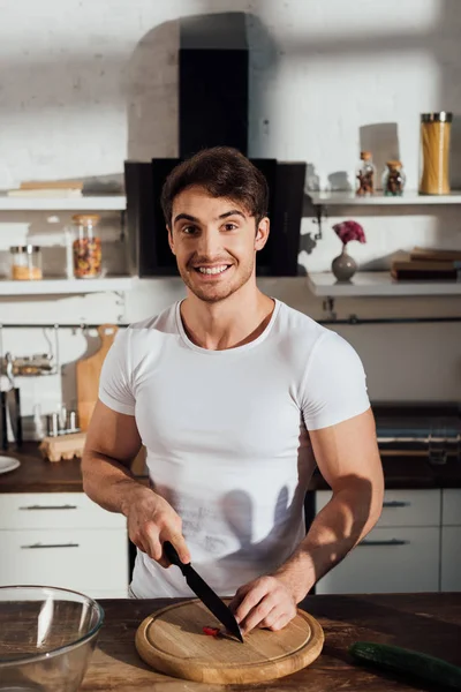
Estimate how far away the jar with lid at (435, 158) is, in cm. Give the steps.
Opposite edges: (436, 112), (434, 195)
Physical size ≈ 31.7 cm
Apparent size = √((436 − 434)² + (195 − 112)²) = 83 px
Focal length ≈ 1020 px
Depth = focal length × physical size / apparent size = 1020 × 31.7 / 83 = 389.6 cm
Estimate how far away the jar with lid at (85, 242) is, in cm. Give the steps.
Opposite edges: (85, 214), (88, 278)
Physical size ≈ 24.6 cm
Apparent size = √((88 − 85)² + (278 − 214)²) = 64 px
Depth = focal length × physical size / apparent size = 1020 × 24.6 / 64 = 392.1 cm
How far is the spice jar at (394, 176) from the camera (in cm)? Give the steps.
Opposite edges: (394, 160), (394, 196)
Physical size ≈ 13.8 cm
Apparent size = 196 − 160 = 36 px
Depth = focal length × physical size / apparent size = 1020 × 13.8 / 36 = 391.0 cm
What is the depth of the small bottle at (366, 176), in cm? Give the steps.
Opposite edges: (367, 151), (364, 195)
Physical size ≈ 17.3 cm
Apparent size = √((367 − 364)² + (195 − 151)²) = 44 px
Depth = focal length × physical size / apparent size = 1020 × 17.3 / 44 = 401.0 cm
